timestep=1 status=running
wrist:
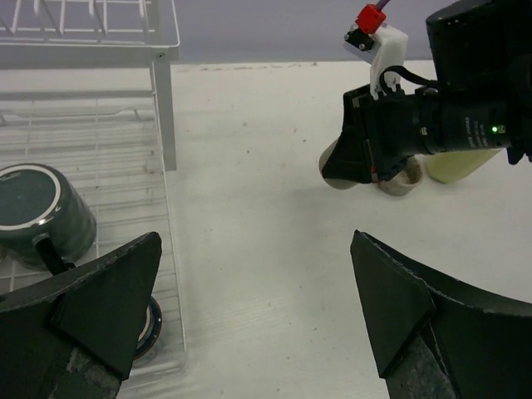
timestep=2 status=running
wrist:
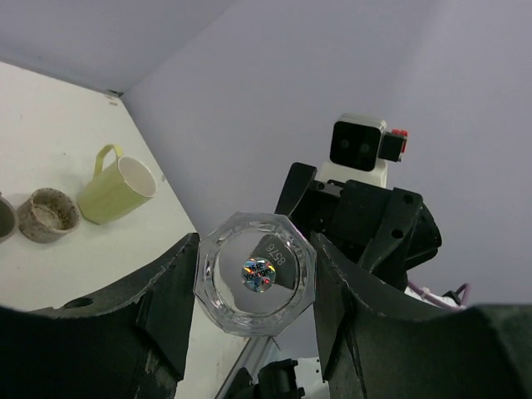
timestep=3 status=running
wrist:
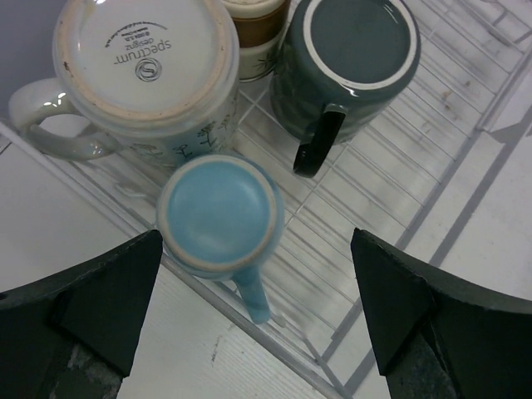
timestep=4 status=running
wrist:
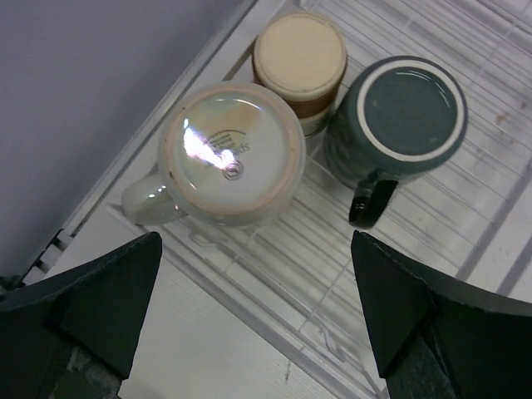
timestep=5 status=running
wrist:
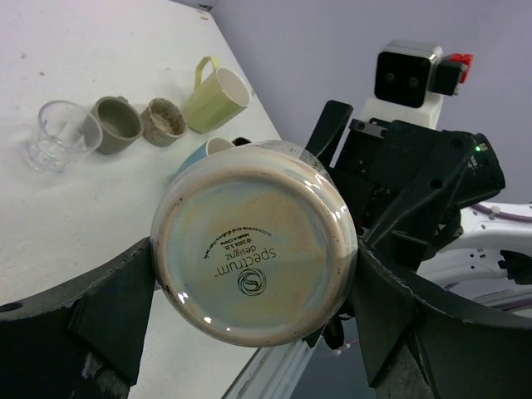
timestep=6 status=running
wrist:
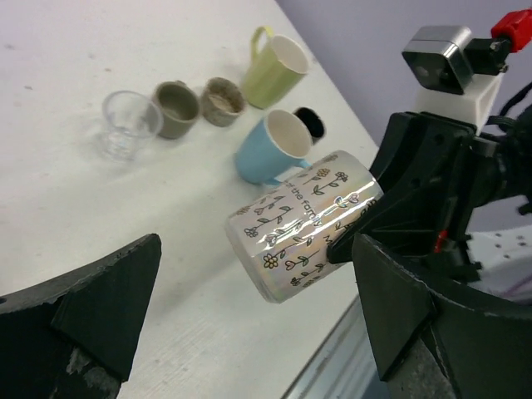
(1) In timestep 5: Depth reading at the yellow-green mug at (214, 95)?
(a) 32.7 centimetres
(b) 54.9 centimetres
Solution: b
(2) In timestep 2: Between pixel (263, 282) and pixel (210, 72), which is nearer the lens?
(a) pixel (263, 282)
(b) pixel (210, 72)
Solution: a
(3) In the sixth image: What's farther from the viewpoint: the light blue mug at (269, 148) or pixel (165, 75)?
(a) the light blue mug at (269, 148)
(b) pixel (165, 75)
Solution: b
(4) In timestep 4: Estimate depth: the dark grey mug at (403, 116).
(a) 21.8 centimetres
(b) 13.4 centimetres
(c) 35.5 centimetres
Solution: a
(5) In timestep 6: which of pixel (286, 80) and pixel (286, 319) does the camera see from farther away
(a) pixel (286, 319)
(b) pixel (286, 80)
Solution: b
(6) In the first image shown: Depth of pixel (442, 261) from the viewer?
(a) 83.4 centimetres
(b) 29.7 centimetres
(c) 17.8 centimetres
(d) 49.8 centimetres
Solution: d
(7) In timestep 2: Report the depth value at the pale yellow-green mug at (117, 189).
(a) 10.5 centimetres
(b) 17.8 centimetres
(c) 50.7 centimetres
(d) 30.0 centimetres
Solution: c
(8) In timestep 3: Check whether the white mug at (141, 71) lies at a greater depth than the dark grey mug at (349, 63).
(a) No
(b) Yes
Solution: a
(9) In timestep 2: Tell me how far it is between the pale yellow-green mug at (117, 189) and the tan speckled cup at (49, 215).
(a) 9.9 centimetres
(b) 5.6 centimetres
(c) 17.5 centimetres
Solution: a
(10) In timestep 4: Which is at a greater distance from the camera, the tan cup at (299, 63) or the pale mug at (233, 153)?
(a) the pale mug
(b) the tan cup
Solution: b
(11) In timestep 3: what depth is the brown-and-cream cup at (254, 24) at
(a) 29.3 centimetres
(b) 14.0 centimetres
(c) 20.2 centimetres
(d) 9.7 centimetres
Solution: c
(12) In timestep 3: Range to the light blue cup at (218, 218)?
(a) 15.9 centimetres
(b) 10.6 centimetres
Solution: a
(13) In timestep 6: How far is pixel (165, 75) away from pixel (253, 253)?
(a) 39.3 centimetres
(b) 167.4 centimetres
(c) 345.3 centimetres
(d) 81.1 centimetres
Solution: a
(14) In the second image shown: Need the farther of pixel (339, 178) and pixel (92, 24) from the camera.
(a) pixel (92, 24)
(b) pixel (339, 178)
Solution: a
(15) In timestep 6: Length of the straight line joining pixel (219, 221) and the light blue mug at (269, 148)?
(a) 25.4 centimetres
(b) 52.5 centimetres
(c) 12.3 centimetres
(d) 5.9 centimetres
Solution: c
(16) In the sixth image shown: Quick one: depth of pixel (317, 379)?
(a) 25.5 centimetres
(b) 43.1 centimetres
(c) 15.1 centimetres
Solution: b
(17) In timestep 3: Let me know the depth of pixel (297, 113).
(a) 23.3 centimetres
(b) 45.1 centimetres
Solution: a
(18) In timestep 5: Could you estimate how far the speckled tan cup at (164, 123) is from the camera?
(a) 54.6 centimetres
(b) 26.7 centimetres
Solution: a
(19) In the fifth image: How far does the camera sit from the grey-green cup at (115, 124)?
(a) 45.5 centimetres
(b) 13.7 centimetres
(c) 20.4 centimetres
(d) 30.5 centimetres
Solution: a
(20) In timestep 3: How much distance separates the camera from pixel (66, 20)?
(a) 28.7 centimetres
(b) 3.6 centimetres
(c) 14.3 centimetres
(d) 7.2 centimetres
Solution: c
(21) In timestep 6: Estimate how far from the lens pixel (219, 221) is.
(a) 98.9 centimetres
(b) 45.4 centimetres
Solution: b
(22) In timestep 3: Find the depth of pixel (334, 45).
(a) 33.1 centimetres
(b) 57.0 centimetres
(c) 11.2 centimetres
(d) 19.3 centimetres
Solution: d
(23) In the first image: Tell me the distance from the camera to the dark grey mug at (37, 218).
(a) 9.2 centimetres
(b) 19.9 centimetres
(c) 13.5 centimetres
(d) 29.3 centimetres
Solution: d
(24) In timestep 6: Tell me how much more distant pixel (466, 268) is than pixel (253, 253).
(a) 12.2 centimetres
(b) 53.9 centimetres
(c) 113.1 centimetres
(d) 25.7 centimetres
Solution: d
